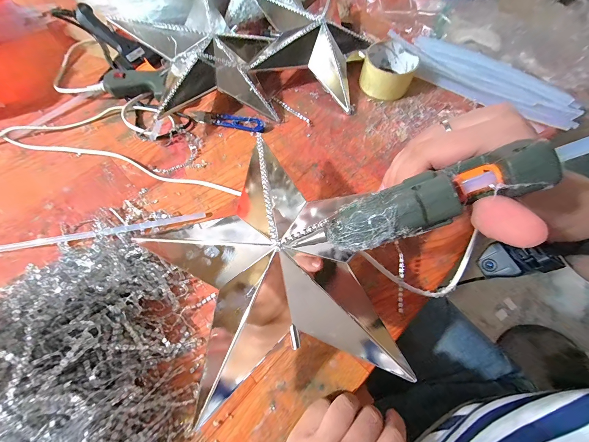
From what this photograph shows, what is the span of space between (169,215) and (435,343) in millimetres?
411

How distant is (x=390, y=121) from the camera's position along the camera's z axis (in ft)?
1.238

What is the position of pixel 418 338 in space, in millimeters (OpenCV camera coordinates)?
(184, 174, 366)

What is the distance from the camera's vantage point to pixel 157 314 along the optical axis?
0.260 meters

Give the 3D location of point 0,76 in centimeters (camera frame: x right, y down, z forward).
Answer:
(-48.6, -23.9, 40.8)

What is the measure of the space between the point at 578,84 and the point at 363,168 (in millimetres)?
373

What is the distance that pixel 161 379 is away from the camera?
239mm

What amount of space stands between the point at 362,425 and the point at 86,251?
309 millimetres

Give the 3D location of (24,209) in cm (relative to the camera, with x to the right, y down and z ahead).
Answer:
(-34.8, -1.5, 31.8)

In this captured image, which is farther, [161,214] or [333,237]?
[161,214]

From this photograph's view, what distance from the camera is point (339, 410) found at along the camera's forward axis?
205 mm

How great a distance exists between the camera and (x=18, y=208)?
0.318 m

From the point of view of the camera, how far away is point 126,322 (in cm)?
24.0

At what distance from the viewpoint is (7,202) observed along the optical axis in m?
0.321

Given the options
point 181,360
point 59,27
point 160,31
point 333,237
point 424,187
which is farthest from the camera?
point 59,27

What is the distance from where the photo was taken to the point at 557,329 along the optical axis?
938mm

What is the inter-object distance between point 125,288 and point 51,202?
18.3 cm

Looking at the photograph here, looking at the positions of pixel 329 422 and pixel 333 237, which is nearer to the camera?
pixel 333 237

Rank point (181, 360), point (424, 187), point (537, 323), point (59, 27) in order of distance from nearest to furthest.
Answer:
point (424, 187) < point (181, 360) < point (59, 27) < point (537, 323)

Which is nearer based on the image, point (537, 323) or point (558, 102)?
point (558, 102)

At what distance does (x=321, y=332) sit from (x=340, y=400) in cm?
7.0

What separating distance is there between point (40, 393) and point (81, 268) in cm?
10.4

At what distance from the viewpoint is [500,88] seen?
401 millimetres
